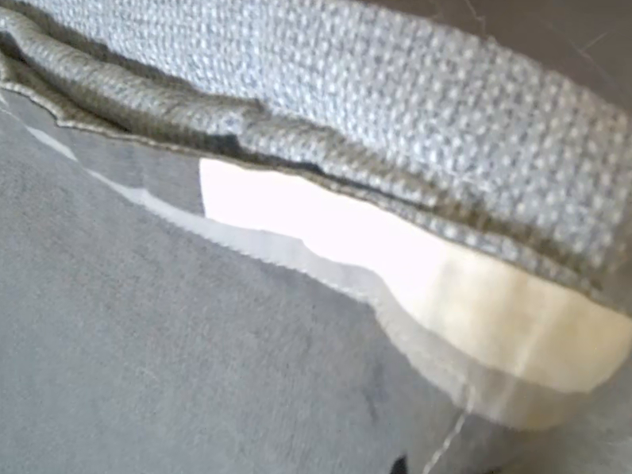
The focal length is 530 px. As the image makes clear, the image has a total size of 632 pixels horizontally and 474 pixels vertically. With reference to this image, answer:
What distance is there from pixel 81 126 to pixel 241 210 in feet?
0.177

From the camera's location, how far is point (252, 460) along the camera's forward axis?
153 mm

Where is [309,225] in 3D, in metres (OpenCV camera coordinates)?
(0.000, -0.002, 0.094)

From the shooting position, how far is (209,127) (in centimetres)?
10.9

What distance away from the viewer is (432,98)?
0.258 feet

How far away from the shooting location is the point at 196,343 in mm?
166

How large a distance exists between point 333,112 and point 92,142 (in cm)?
7.0

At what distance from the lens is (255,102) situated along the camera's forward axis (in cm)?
10.3

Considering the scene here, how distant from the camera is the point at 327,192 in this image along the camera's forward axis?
0.287ft

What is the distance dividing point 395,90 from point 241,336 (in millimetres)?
92

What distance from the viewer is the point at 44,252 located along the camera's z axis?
0.677 feet

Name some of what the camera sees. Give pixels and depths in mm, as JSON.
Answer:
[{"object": "pillowcase", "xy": [105, 321], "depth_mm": 189}]

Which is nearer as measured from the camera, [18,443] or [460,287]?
[460,287]

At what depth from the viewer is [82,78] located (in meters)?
0.137

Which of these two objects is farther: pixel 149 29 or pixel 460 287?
pixel 149 29

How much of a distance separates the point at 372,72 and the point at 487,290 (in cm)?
3.7

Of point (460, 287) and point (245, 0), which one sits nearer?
point (460, 287)

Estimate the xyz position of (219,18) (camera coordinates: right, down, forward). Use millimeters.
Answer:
(-18, -40, 105)
